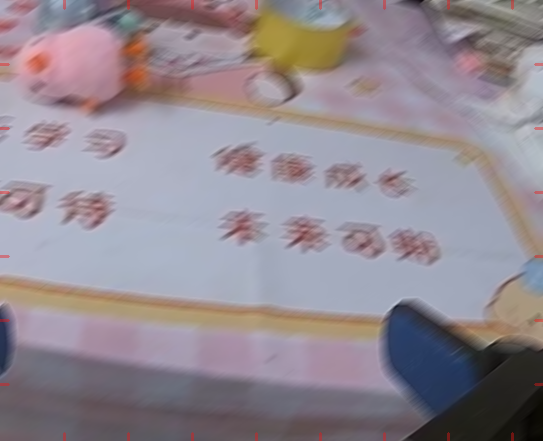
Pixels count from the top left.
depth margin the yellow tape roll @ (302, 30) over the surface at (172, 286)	7.7 inches
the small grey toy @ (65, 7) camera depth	15.2 inches
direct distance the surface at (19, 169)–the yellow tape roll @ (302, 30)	10.7 inches
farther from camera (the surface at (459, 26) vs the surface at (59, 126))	the surface at (459, 26)
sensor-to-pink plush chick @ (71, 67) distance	14.6 inches
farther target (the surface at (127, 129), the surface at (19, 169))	the surface at (127, 129)
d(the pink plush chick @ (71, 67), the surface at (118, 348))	7.7 inches
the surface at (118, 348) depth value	10.6 inches
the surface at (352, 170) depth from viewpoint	16.8 inches
